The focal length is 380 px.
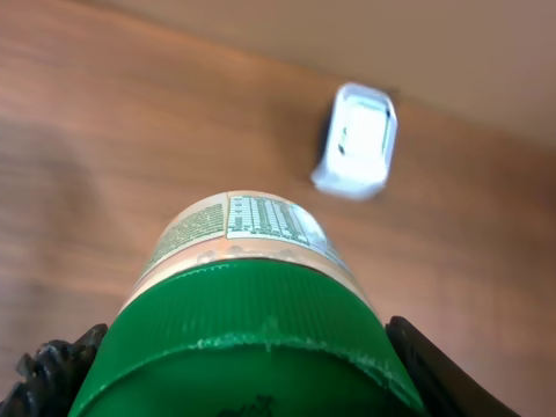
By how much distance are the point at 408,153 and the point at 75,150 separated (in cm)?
49.3

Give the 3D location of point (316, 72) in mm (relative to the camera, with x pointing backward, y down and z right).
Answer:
(-609, -219, 61)

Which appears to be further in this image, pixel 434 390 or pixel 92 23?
pixel 92 23

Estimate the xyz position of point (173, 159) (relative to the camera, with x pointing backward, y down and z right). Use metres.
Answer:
(-0.479, -0.064, -0.136)

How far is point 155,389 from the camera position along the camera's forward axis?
0.182 feet

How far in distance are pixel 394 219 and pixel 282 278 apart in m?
0.54

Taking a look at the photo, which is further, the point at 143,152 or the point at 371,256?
the point at 371,256

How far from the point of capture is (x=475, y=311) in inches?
22.88

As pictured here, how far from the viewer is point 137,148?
466 mm

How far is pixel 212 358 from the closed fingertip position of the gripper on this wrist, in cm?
4.1

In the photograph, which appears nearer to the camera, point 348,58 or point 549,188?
point 348,58

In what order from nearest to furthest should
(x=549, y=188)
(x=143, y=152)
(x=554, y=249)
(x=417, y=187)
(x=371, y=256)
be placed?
(x=143, y=152) < (x=371, y=256) < (x=417, y=187) < (x=554, y=249) < (x=549, y=188)

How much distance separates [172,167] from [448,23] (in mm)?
409

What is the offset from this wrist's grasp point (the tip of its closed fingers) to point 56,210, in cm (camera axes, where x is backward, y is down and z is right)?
(-31.6, -3.2, -24.6)

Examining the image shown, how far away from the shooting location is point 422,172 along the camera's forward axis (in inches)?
24.63

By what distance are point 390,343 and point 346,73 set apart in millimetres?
594

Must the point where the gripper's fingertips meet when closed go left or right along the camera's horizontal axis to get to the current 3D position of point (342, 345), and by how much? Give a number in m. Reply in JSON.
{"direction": "right", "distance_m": 0.018}

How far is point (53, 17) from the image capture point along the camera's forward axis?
0.48 m

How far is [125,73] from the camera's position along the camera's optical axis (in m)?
0.49

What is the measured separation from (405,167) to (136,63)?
17.13 inches

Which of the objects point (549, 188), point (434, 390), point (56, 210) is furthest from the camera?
point (549, 188)

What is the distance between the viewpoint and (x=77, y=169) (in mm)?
432

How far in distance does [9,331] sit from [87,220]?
13.6cm

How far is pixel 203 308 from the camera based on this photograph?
0.06m

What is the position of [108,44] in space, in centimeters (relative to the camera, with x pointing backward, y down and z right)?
(-49.4, -22.3, -23.1)

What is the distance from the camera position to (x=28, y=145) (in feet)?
1.38

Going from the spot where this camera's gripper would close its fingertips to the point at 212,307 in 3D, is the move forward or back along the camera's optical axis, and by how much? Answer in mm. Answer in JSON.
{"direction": "back", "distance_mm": 32}
